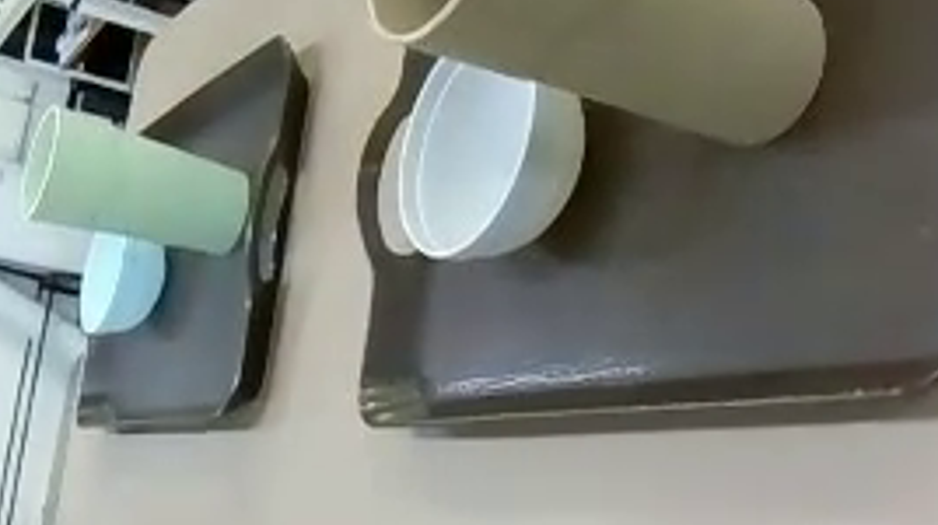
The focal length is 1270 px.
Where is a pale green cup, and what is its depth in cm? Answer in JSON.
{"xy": [96, 176], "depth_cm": 87.9}
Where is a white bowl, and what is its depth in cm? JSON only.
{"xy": [120, 292], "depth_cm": 103.9}
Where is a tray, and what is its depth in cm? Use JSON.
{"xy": [803, 274], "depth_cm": 44.4}
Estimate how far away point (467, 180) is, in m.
0.619
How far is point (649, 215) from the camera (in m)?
0.530
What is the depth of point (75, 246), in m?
4.376
